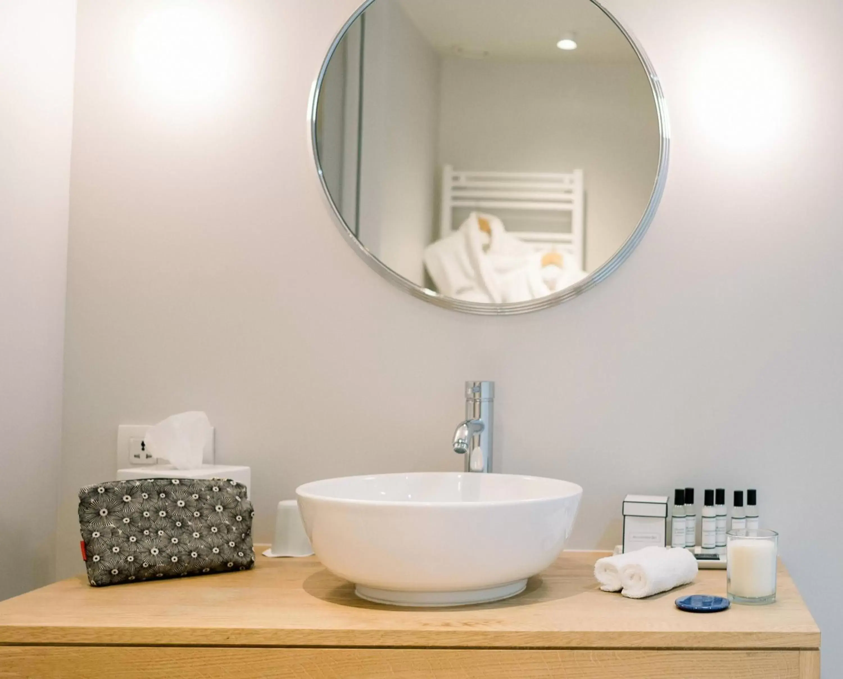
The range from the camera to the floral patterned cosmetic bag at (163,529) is 1.84 metres.
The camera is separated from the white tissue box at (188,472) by 1.97 metres.
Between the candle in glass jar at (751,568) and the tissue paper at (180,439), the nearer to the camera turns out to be the candle in glass jar.
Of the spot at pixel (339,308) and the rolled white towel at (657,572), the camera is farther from the spot at pixel (339,308).
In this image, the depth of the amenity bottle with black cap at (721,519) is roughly 1.97 metres.
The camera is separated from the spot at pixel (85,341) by 2.14 metres.
